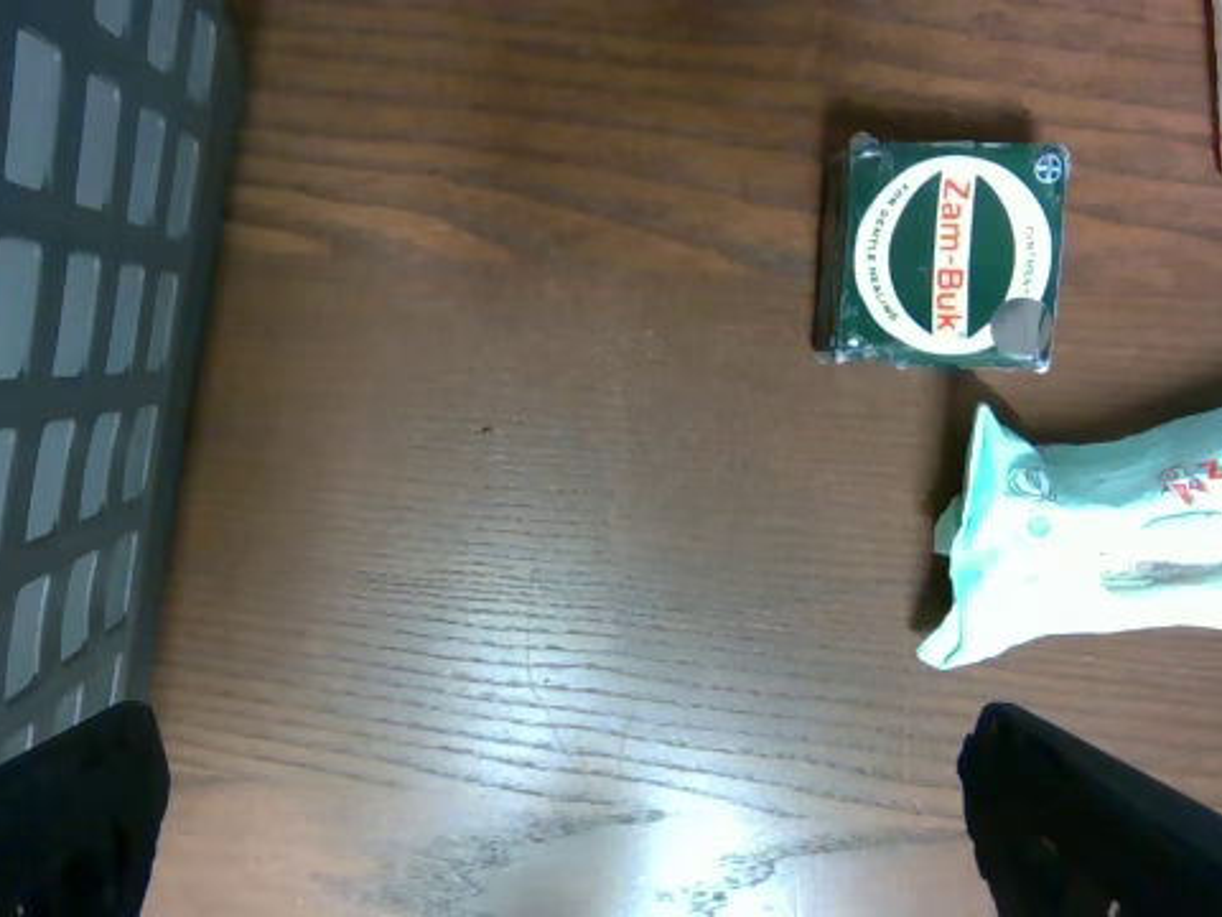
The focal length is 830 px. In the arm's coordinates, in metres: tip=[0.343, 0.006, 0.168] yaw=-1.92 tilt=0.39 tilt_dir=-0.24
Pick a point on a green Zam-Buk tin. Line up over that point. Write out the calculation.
Green Zam-Buk tin: pixel (943, 233)
Going straight down, the gripper lands at: (575, 525)
Offset right in the picture ≈ 0.103 m
Offset up in the picture ≈ 0.089 m
Picture right, in the arm's axes = (cos(yaw), sin(yaw)) = (cos(-1.92), sin(-1.92)) = (-0.342, -0.940)
Picture up, in the arm's axes = (-sin(yaw), cos(yaw)) = (0.940, -0.342)
Move = offset right · picture right + offset up · picture up = 0.103 · (-0.342, -0.940) + 0.089 · (0.940, -0.342) = (0.048, -0.127) m
Goal = tip + move = (0.343, 0.006) + (0.048, -0.127) = (0.391, -0.121) m
Distance to move = √(0.048² + (-0.127)²) = 0.136 m
Lined up before the move (within 0.02 m)? 0.136 ≥ 0.02, so no
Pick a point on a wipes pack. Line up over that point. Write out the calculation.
Wipes pack: pixel (1174, 526)
Going straight down, the gripper lands at: (575, 525)
Offset right in the picture ≈ 0.165 m
Offset up in the picture ≈ 0.008 m
Picture right, in the arm's axes = (cos(yaw), sin(yaw)) = (cos(-1.92), sin(-1.92)) = (-0.342, -0.940)
Picture up, in the arm's axes = (-sin(yaw), cos(yaw)) = (0.940, -0.342)
Move = offset right · picture right + offset up · picture up = 0.165 · (-0.342, -0.940) + 0.008 · (0.940, -0.342) = (-0.049, -0.158) m
Goal = tip + move = (0.343, 0.006) + (-0.049, -0.158) = (0.294, -0.152) m
Distance to move = √((-0.049)² + (-0.158)²) = 0.165 m
Lined up before the move (within 0.02 m)? 0.165 ≥ 0.02, so no
